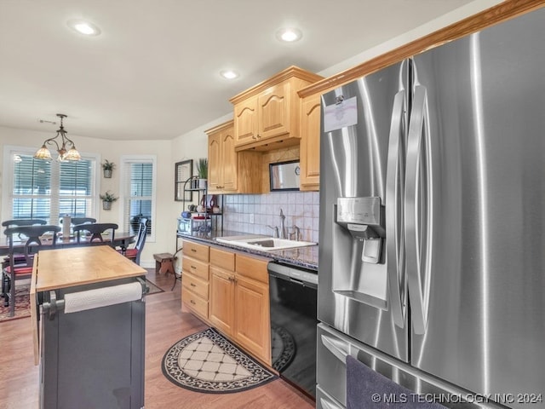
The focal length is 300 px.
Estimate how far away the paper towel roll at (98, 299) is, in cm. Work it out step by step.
Edge pixels: (64, 304), (142, 290)
Physical span ≈ 40.0 cm
Span in the image = √((142 - 64)² + (304 - 290)²) = 79 px
Depth = focal length · physical span / span in the image = 300 · 40.0 / 79 = 151.9 cm
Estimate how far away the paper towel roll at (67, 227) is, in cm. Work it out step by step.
Edge pixels: (66, 214), (66, 238)
Physical span ≈ 31.7 cm
Span in the image = 238 - 214 = 24 px
Depth = focal length · physical span / span in the image = 300 · 31.7 / 24 = 396.2 cm
